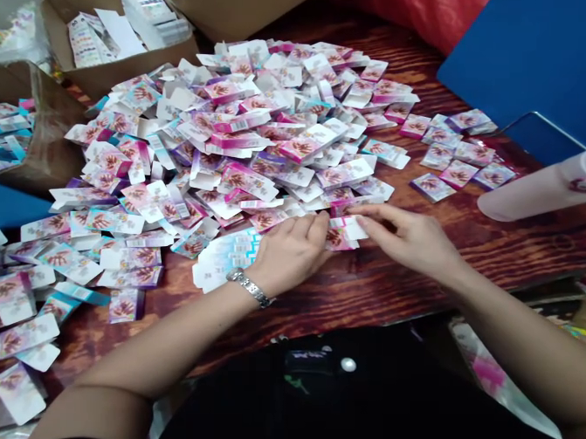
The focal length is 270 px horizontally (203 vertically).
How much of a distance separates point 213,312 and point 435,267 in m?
0.235

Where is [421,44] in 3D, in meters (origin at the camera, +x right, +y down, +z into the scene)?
(0.308, -0.562, 0.636)

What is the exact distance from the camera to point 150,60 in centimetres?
45.0

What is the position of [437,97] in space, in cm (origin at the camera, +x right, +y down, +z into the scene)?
(29.8, -34.2, 57.4)

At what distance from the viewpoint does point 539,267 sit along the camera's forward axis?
468 mm

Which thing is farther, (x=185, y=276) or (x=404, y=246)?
(x=185, y=276)

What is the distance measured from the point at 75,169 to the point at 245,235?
326mm

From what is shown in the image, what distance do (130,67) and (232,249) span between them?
492mm

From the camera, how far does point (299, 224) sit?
347mm

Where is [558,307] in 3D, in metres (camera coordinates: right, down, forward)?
(0.471, 0.205, 0.579)

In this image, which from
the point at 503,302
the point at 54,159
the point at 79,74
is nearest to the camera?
the point at 503,302

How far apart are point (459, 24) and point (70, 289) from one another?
34.78 inches

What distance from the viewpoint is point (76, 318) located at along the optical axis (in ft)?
1.335

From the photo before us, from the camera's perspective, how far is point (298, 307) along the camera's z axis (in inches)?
16.65

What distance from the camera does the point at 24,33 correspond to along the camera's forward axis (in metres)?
0.506

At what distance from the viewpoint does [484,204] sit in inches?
19.04

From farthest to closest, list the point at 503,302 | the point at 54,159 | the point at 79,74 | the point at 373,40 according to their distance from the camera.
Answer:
the point at 373,40, the point at 79,74, the point at 54,159, the point at 503,302

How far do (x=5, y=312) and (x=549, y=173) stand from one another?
0.754m

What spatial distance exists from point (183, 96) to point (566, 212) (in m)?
0.672

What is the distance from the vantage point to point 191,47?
46.8 cm

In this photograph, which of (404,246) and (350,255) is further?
(350,255)

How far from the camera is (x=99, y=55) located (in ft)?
1.665
